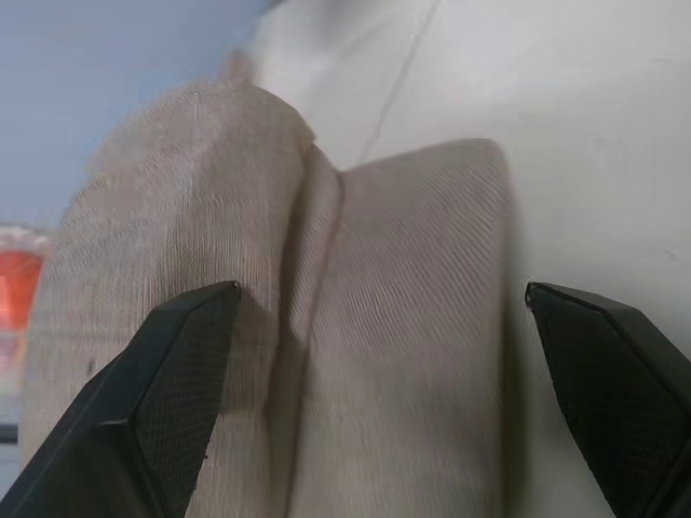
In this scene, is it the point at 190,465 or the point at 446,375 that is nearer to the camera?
the point at 190,465

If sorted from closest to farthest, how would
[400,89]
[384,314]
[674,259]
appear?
[674,259] → [384,314] → [400,89]

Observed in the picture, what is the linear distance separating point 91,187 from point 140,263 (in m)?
0.05

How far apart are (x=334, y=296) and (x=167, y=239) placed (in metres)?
0.05

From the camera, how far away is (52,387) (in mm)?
106

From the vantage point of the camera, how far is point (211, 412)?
8.4 centimetres

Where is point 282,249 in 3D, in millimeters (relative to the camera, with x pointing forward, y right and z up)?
(121, -18, 3)

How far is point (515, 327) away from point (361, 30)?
0.23m

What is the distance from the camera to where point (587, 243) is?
0.10m

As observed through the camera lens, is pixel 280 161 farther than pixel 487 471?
Yes

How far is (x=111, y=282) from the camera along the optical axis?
0.10 m

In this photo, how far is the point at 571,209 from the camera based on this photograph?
0.351 feet

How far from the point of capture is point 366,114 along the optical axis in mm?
226

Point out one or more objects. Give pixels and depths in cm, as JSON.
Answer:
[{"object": "cap", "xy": [325, 325], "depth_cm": 11.8}]

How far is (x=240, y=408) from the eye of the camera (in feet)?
0.33

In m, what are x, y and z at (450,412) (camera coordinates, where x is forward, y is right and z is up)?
(0.097, 0.024, -0.035)

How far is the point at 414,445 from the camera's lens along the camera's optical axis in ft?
0.33
